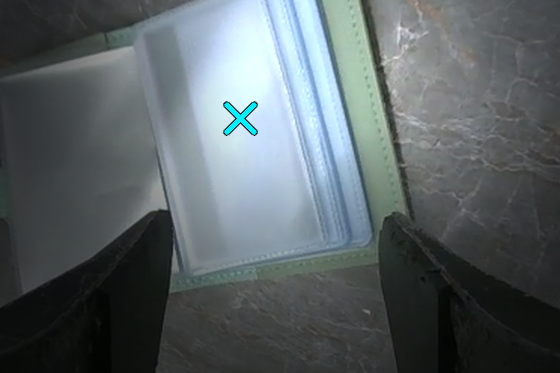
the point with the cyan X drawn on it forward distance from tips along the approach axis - 2.3 in
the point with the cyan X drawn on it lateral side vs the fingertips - left
